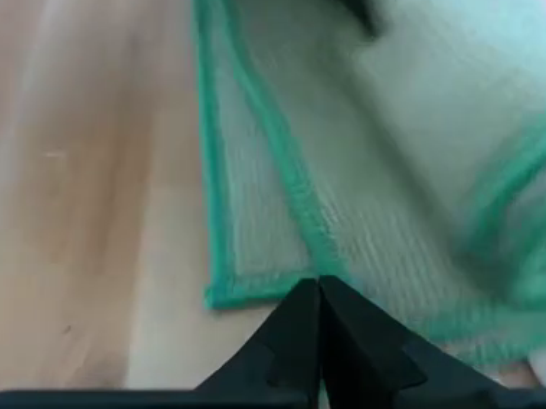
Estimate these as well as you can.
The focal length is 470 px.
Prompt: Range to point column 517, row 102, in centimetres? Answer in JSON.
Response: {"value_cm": 11.3}

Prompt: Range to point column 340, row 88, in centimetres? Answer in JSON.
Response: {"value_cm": 14.9}

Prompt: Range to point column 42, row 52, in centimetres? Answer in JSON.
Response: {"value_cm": 15.9}

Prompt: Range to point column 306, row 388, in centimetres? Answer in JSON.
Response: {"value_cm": 5.8}

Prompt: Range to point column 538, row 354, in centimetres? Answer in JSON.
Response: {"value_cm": 11.0}

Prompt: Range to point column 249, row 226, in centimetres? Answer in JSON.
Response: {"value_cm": 12.4}

